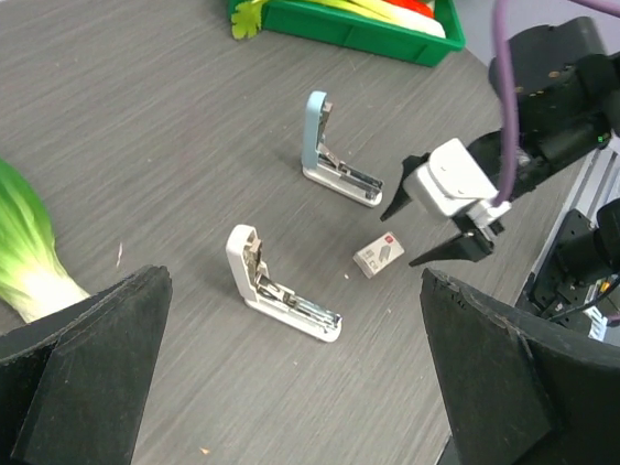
Question: Tell me if the surface at (405, 300) is beyond 0.3 meters from the camera. True or false?
Answer: True.

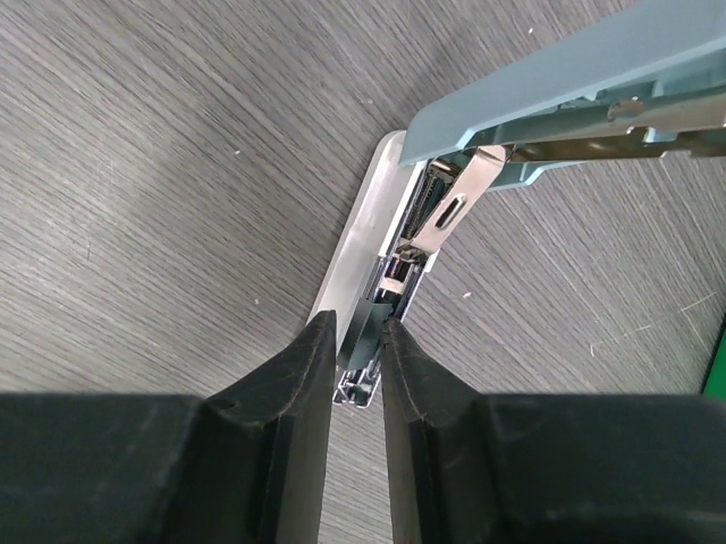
Question: Tell me if the surface at (175, 300) is beyond 0.07 meters from the camera. True or false?
Answer: True.

